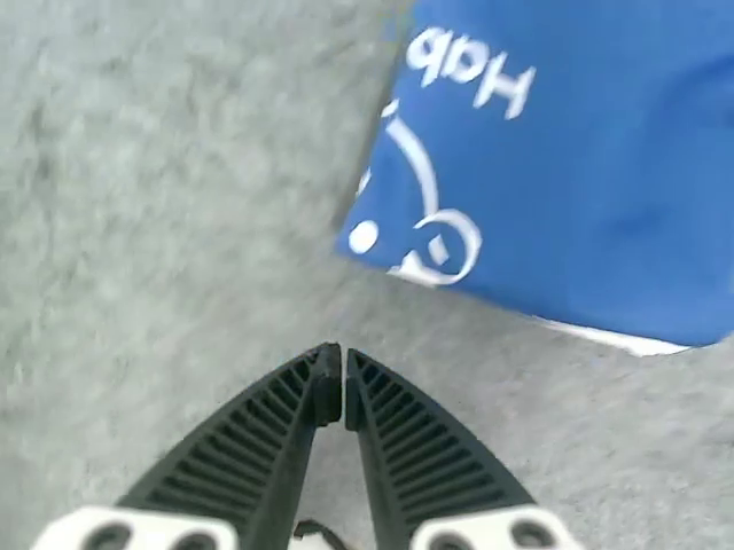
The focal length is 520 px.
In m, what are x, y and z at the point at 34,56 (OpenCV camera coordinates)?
(-0.161, -0.106, 0.256)

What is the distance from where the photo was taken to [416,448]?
95 millimetres

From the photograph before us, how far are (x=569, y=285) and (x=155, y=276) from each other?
19.7 centimetres

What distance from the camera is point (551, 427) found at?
283mm

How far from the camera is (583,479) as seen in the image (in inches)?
11.28

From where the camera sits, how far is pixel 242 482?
8.6cm

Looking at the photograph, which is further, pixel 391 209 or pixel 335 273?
pixel 335 273

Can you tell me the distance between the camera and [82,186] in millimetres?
261

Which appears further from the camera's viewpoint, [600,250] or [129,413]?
[129,413]

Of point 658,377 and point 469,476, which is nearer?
point 469,476

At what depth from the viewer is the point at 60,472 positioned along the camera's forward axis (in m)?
0.271

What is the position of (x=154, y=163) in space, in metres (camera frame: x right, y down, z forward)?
(-0.105, -0.054, 0.262)

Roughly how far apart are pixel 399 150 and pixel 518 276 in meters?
0.069

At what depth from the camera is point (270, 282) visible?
0.884 ft

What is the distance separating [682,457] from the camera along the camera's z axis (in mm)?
288

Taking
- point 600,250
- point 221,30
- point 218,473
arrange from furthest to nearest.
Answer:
1. point 221,30
2. point 600,250
3. point 218,473

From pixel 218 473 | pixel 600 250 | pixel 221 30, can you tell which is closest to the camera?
pixel 218 473

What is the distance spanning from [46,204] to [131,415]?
115mm

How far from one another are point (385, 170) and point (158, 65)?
13.4 cm

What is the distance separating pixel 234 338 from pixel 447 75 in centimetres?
16.4

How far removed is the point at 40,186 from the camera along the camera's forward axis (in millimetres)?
261

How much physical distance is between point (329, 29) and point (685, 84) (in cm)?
16.0

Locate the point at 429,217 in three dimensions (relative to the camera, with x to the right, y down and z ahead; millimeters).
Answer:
(27, -22, 208)
